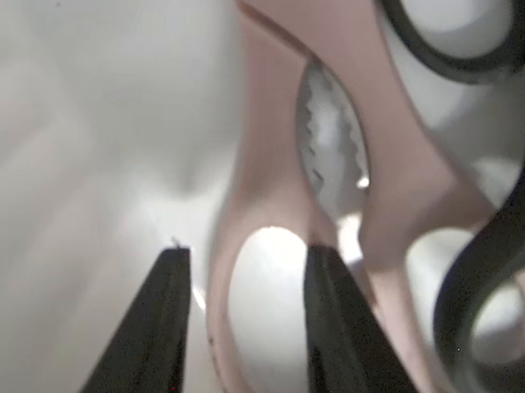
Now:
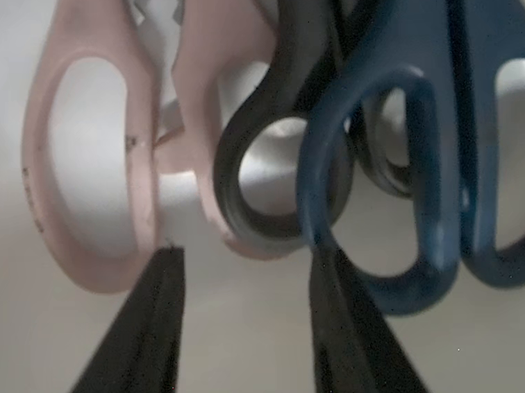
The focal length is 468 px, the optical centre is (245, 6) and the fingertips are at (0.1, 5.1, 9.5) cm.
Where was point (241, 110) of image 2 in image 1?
[470, 263]
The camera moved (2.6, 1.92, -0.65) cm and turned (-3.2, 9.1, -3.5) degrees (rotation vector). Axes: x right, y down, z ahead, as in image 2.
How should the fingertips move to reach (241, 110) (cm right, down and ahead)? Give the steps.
Match in image 1: (470, 263)
Lens distortion: small
With the camera's turn undone = (470, 263) rotated by (3.2, -9.1, 3.5) degrees = (366, 227)
Shift in x = 366 - 241 = 125 px
Pixels from centre = 366 - 245 = 121 px
Depth = (focal length * move right - pixels from centre * move ahead) / shift = (468 * 2.6 - 121 * (-0.65)) / 125 = (1216.8 - (-78.65)) / 125 = 1295.45 / 125 = 10.4 cm
Right of the camera = (x - centre x) * depth / focal length = (241 - 245) * 10.4 / 468 = -0.1 cm
Down from the camera = (y - centre y) * depth / focal length = (110 - 6) * 10.4 / 468 = 2.3 cm
Offset = (right, down, depth) - fingertips = (-0.1, 2.3, 10.4) - (0.1, 5.1, 9.5) = (-0.2, -2.8, 0.9) cm
If I closed now, would that point be between the fingertips? no
